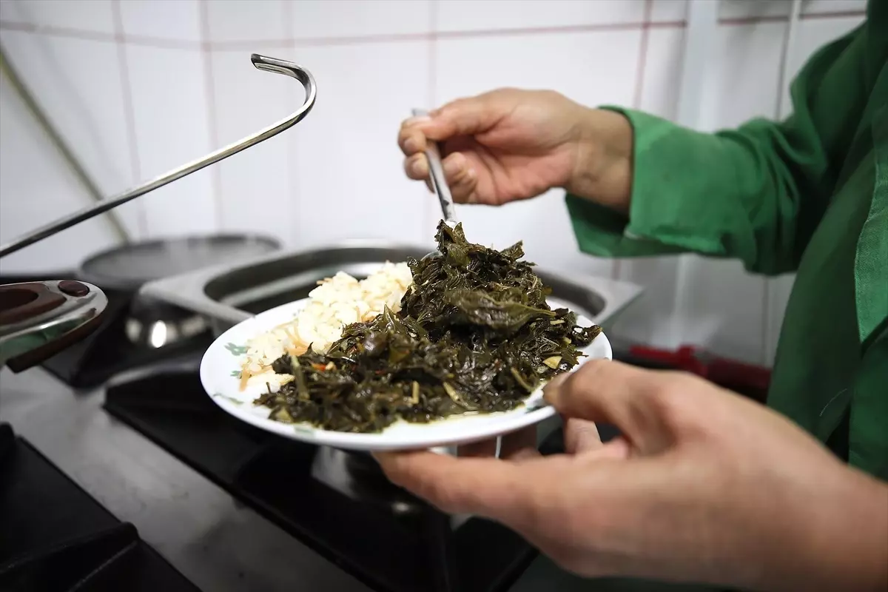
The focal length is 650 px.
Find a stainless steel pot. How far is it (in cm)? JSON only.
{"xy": [165, 263], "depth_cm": 71.5}
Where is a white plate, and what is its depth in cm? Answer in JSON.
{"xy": [396, 433], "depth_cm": 31.3}
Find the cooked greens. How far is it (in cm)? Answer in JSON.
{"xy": [436, 347], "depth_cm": 36.3}
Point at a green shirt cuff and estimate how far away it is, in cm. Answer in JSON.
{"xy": [648, 199], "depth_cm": 54.5}
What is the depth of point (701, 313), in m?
0.67
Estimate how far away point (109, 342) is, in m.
0.58
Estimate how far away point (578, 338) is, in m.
0.39
